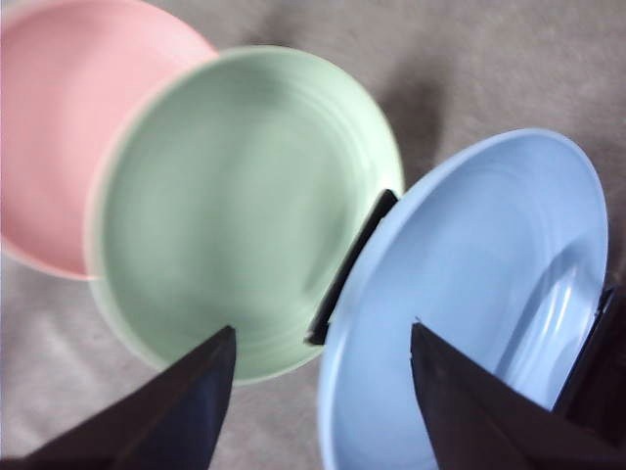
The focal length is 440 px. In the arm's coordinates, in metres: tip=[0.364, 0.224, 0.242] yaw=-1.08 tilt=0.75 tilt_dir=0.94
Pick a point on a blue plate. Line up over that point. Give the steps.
Blue plate: pixel (469, 305)
Where the gripper would land: (345, 342)
Error right in the image: about 0.033 m
Error up in the image: about 0.023 m
Image right, in the arm's axes = (cos(yaw), sin(yaw)) = (cos(-1.08), sin(-1.08)) = (0.471, -0.882)
Image up, in the arm's axes = (-sin(yaw), cos(yaw)) = (0.882, 0.471)
Move = error right * image right + error up * image up = 0.033 * (0.471, -0.882) + 0.023 * (0.882, 0.471) = (0.036, -0.018) m
Target = tip + move = (0.364, 0.224) + (0.036, -0.018) = (0.400, 0.206) m
Distance to move = sqrt(0.036^2 + (-0.018)^2) = 0.040 m
Lined up already (within 0.02 m)? 0.040 >= 0.02, so no
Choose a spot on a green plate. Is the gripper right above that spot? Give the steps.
Green plate: pixel (235, 206)
Where the gripper would land: (345, 342)
Error right in the image: about -0.095 m
Error up in the image: about 0.084 m
Image right, in the arm's axes = (cos(yaw), sin(yaw)) = (cos(-1.08), sin(-1.08)) = (0.471, -0.882)
Image up, in the arm's axes = (-sin(yaw), cos(yaw)) = (0.882, 0.471)
Move = error right * image right + error up * image up = -0.095 * (0.471, -0.882) + 0.084 * (0.882, 0.471) = (0.029, 0.123) m
Target = tip + move = (0.364, 0.224) + (0.029, 0.123) = (0.393, 0.347) m
Distance to move = sqrt(0.029^2 + 0.123^2) = 0.126 m
Lined up (within 0.02 m)? 0.126 >= 0.02, so no
